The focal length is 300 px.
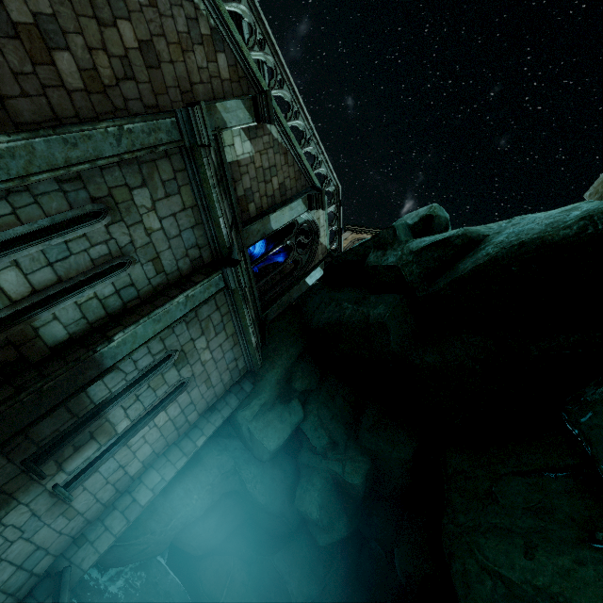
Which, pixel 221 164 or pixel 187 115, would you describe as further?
pixel 221 164

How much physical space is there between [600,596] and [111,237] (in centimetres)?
978

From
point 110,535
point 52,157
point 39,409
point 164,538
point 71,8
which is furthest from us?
point 164,538

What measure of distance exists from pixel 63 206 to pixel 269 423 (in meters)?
7.34

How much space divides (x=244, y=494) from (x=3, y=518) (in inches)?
240

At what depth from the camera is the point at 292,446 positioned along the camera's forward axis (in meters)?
10.3

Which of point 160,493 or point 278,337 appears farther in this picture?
point 278,337

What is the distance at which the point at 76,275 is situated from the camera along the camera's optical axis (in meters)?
5.04

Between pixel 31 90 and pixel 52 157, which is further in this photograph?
pixel 31 90

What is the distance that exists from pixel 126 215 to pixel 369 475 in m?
9.41

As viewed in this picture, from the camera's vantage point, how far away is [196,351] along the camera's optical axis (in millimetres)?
7676

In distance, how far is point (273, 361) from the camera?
987cm

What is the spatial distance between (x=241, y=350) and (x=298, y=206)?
17.8ft

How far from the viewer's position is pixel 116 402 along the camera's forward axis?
20.4 ft

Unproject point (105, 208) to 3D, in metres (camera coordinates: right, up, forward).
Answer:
(-3.35, 1.58, 5.15)

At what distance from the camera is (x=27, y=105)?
479 cm

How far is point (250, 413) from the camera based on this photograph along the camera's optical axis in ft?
29.4

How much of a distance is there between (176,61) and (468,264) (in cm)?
798

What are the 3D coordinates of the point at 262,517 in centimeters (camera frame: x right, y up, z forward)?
(-138, -764, 1066)

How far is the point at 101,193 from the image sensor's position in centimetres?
505

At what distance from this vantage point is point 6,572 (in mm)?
5219

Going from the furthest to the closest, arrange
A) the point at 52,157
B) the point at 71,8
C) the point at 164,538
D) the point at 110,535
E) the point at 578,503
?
1. the point at 164,538
2. the point at 110,535
3. the point at 578,503
4. the point at 71,8
5. the point at 52,157

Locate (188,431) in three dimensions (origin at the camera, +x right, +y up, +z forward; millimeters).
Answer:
(-3014, -3468, 8070)
